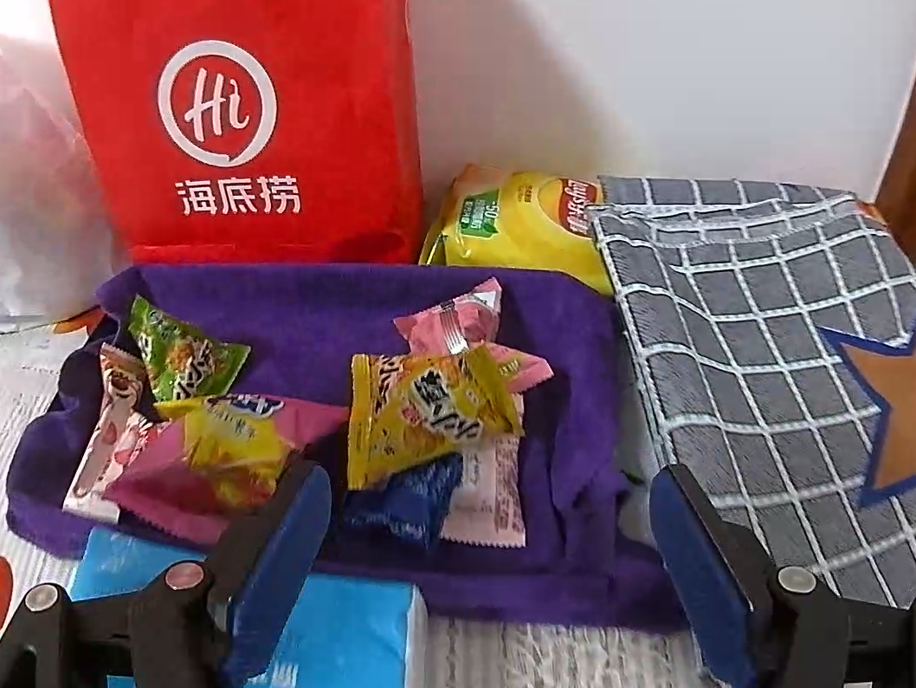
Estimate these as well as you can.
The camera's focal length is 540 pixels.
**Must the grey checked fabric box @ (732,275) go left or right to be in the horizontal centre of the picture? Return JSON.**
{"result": "left"}

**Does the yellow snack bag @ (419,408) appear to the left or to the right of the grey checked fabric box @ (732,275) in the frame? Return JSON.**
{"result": "left"}

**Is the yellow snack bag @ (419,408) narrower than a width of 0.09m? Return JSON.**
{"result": true}

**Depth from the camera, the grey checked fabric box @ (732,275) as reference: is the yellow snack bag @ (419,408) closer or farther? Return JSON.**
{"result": "closer"}

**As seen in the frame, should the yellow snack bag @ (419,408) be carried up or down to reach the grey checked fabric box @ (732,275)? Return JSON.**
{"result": "up"}

